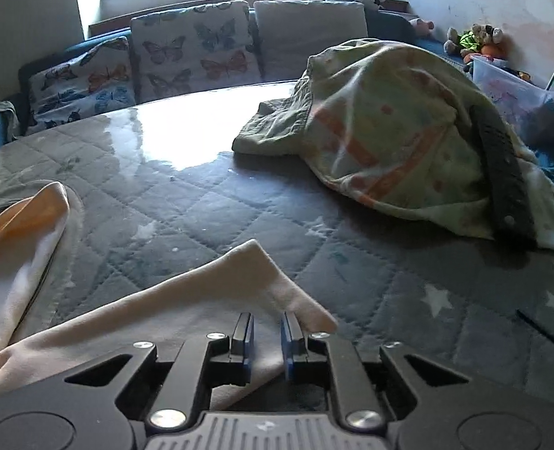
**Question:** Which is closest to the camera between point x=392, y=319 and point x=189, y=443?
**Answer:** point x=189, y=443

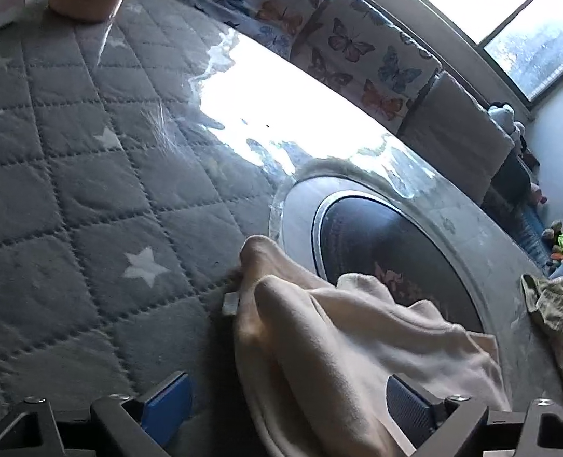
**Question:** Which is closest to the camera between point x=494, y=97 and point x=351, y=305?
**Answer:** point x=351, y=305

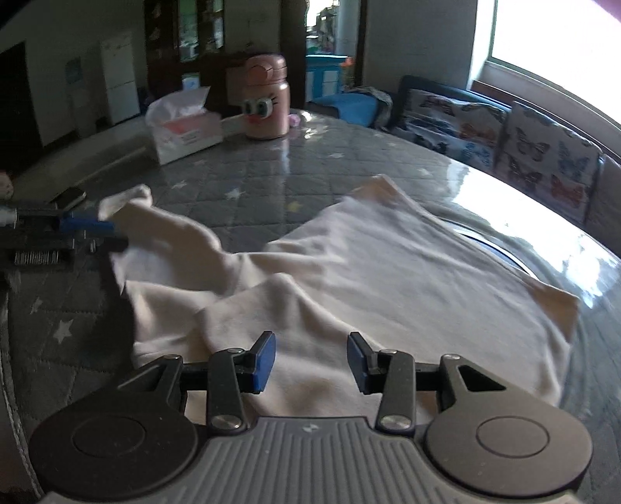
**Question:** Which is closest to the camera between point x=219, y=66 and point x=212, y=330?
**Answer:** point x=212, y=330

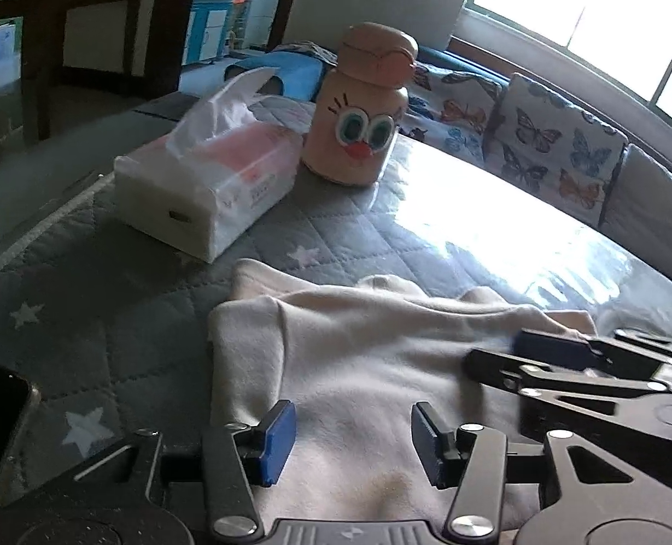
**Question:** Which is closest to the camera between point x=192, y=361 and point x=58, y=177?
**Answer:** point x=192, y=361

